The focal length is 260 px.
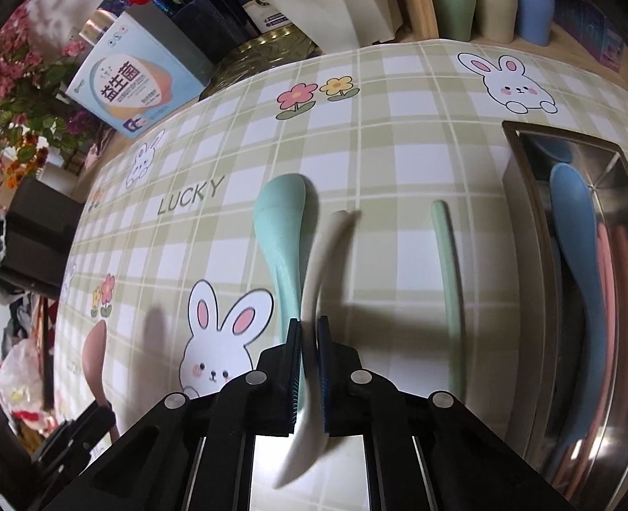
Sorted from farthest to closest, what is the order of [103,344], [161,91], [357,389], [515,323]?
[161,91] → [103,344] → [515,323] → [357,389]

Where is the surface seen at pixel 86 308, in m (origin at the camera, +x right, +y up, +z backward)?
(-0.324, -0.071, -0.258)

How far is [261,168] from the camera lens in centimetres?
19.1

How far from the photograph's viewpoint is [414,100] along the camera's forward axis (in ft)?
0.528

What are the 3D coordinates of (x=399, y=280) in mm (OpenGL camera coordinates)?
(43, -12, -126)

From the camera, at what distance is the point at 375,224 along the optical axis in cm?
14.1

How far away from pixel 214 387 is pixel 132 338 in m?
0.117

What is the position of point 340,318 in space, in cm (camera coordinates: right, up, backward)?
(1.4, -3.2, -13.1)

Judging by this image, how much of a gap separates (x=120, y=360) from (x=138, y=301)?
0.068 metres

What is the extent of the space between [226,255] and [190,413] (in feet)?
0.414

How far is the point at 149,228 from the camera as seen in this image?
0.233 metres

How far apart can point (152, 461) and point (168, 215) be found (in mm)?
231

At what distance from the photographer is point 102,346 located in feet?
0.447

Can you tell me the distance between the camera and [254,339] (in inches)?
5.73

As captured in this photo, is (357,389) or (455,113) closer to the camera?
(357,389)

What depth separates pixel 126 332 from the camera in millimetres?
199

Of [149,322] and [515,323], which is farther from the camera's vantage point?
[149,322]

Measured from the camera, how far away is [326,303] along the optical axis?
13.7cm

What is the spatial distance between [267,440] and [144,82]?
1.791ft

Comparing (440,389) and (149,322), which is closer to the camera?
(440,389)

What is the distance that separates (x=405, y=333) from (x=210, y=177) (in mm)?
200

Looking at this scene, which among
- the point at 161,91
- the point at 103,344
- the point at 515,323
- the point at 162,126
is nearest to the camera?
the point at 515,323

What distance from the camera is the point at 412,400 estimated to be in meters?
0.070
